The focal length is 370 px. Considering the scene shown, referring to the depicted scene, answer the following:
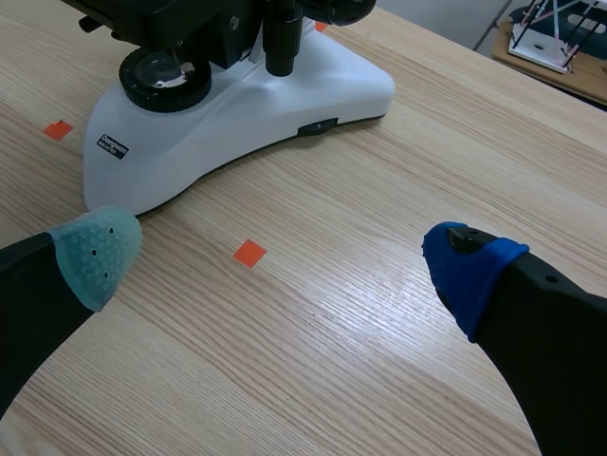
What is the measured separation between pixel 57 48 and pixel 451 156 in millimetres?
428

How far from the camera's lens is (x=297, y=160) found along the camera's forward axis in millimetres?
353

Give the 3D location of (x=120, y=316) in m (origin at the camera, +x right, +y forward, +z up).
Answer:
(-0.136, 0.265, -0.065)

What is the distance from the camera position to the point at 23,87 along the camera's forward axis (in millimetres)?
355

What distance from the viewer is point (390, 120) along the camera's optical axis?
39.6 centimetres

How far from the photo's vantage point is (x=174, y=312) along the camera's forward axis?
272 mm

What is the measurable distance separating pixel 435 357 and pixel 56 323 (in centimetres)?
25.9

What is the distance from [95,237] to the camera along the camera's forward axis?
9.5cm

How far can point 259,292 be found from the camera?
0.942 ft

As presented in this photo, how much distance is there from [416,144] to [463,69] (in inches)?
6.02

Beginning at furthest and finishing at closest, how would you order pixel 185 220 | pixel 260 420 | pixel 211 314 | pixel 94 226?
pixel 185 220 > pixel 211 314 > pixel 260 420 > pixel 94 226

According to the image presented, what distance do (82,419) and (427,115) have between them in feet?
1.333

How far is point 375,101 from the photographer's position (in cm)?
36.5

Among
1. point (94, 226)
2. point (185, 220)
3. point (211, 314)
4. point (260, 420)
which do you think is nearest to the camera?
point (94, 226)

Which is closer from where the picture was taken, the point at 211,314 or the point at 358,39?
the point at 211,314

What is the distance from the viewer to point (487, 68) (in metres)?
0.462

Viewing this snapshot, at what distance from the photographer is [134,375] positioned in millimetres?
248

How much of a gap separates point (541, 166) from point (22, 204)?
1.610 ft

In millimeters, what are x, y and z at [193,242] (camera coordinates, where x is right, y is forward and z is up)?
(-94, 300, -13)

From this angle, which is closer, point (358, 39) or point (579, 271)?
point (579, 271)

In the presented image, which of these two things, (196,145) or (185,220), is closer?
(196,145)

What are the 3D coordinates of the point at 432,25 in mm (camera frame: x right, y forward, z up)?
(444, 1324, 723)

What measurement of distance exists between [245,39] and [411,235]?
8.19 inches
